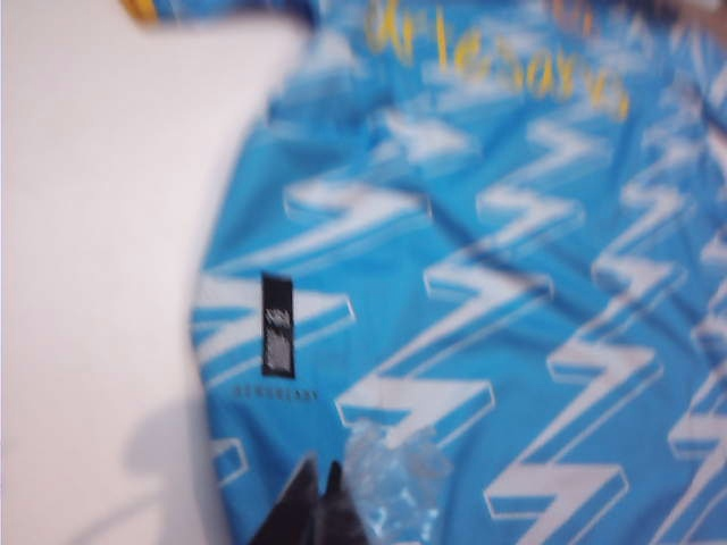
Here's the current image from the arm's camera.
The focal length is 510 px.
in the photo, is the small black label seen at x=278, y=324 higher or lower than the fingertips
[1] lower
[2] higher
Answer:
[2]
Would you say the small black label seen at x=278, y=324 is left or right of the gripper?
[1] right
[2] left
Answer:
[2]
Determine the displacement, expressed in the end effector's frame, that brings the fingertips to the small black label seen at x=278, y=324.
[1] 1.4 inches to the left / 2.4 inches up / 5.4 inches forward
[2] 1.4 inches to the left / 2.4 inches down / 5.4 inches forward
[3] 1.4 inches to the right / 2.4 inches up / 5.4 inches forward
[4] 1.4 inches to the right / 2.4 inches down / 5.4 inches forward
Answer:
[2]
